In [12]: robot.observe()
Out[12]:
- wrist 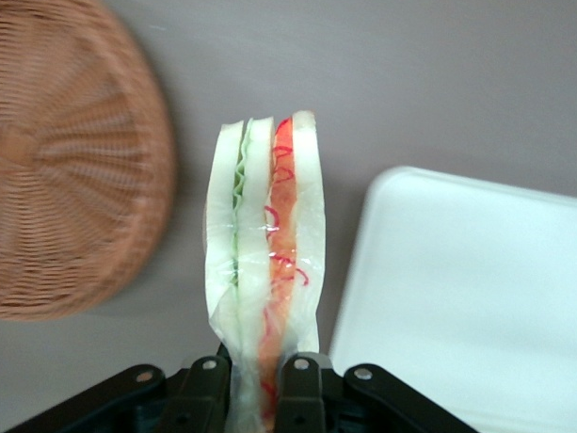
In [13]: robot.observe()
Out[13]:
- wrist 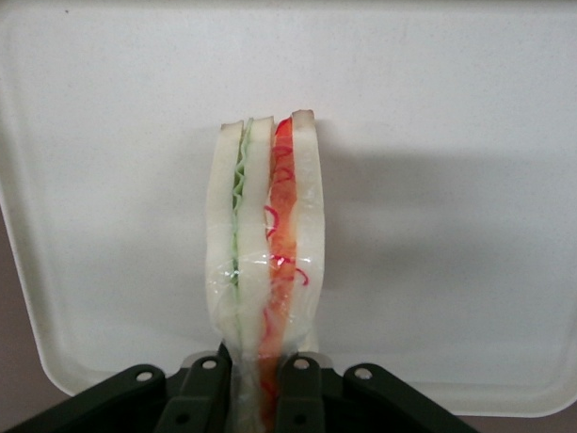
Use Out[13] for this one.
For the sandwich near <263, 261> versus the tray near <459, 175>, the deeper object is the tray.
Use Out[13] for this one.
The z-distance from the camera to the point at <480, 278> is 23 cm.
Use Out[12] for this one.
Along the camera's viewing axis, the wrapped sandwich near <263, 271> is 14 cm out.
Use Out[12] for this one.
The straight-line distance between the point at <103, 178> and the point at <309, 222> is 25 cm.
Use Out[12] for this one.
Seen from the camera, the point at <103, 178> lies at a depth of 32 cm.
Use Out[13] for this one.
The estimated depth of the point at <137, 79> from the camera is 20 cm.
